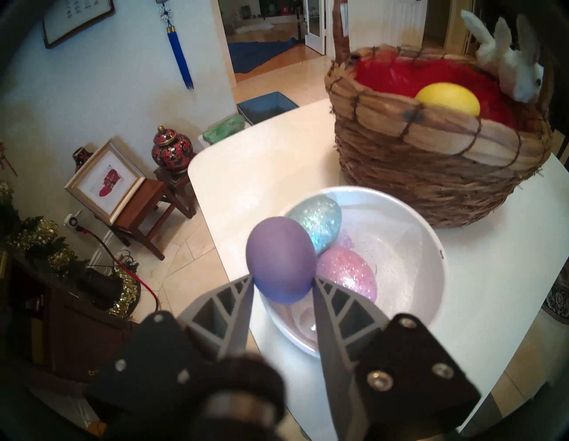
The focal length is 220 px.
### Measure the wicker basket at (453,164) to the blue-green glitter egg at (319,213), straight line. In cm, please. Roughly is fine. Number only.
10

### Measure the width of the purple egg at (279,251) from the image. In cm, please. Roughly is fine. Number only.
4

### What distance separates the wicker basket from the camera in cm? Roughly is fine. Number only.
14

